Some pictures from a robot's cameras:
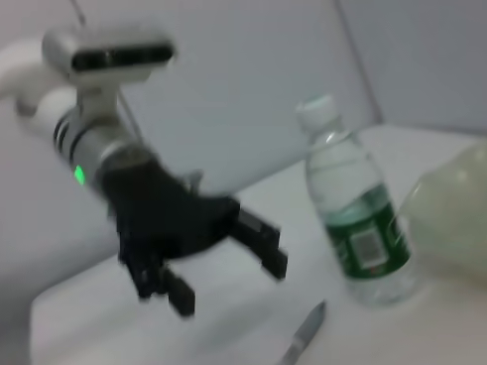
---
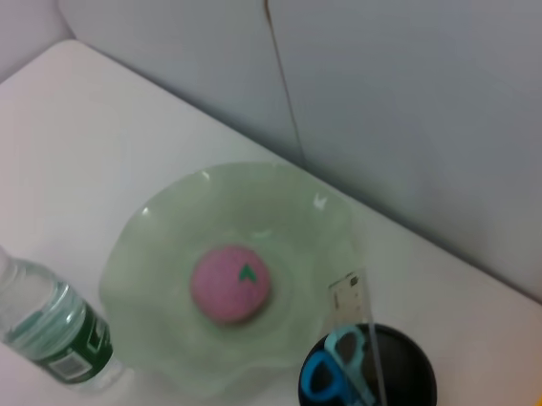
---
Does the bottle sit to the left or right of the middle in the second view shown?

left

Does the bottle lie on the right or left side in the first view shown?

right

